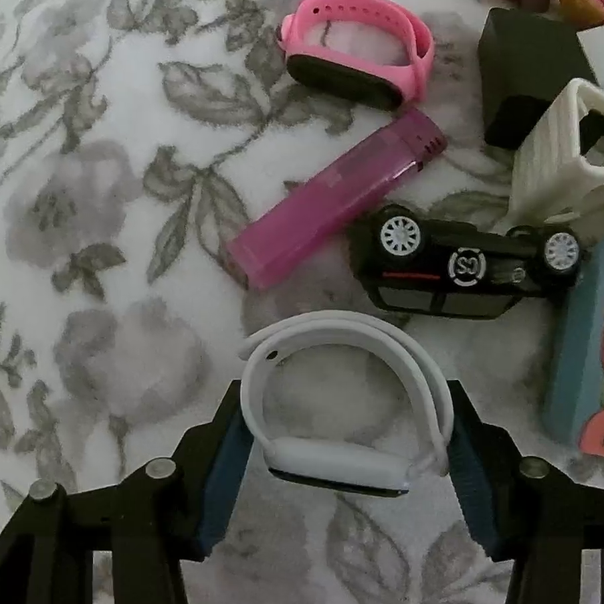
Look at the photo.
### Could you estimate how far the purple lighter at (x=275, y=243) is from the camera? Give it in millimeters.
Roughly 124 mm.

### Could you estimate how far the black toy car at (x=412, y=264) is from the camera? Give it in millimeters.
Roughly 101 mm.

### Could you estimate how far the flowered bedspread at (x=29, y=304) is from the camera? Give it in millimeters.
Roughly 132 mm.

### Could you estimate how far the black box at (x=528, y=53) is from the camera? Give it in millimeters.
Roughly 114 mm.

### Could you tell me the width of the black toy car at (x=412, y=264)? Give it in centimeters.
That'd be about 2.5 cm.

